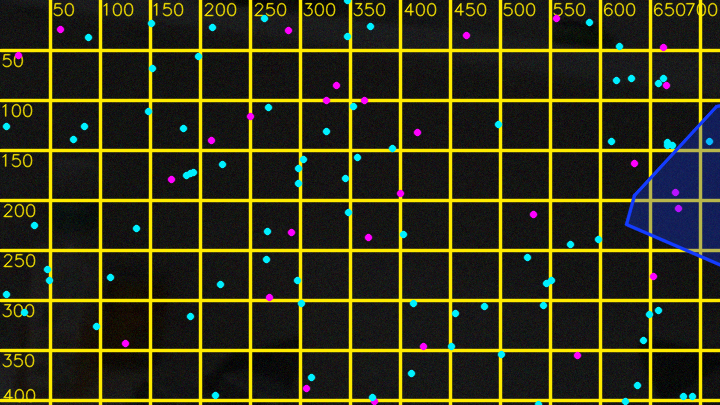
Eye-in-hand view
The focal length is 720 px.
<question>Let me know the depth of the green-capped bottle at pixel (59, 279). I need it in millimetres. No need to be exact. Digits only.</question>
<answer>593</answer>
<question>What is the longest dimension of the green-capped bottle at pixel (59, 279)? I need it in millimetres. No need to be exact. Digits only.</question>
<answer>205</answer>
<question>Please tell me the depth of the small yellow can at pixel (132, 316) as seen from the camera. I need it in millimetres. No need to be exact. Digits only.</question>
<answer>678</answer>
